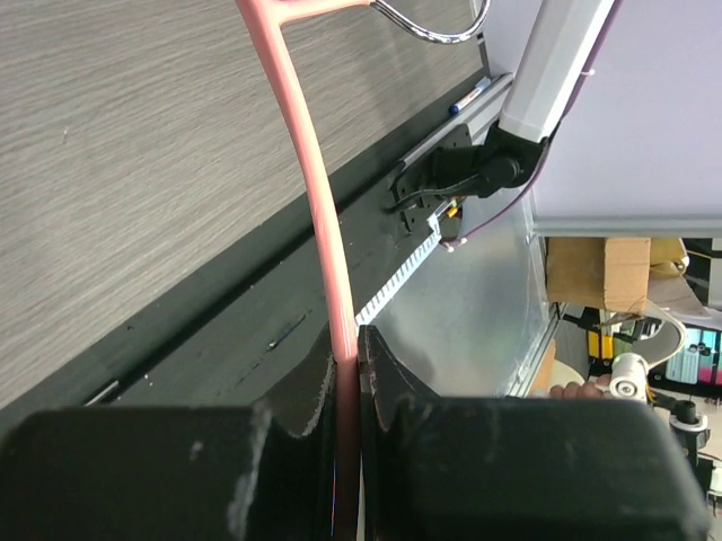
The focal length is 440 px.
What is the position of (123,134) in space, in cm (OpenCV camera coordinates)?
(-15.8, -9.2, 29.1)

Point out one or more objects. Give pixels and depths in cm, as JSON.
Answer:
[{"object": "pink bar", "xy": [319, 214], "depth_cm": 10.7}]

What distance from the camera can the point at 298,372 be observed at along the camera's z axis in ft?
0.314

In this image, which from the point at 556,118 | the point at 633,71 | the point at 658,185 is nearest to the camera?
the point at 556,118

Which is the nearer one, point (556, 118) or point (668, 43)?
point (556, 118)

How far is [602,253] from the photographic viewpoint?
851mm

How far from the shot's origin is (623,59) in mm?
652

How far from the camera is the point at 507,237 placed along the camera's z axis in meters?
0.786

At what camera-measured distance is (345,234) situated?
46.3cm

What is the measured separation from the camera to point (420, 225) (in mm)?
563

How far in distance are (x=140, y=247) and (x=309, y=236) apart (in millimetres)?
162

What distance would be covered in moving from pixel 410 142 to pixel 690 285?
792 millimetres

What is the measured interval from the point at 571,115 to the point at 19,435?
0.843 m

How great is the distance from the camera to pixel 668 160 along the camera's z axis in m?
0.688

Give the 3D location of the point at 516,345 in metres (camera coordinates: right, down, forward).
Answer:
(0.298, 0.141, 0.856)

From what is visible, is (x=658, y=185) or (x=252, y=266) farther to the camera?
(x=658, y=185)

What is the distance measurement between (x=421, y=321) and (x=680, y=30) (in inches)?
20.93

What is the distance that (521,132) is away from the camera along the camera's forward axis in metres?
0.467
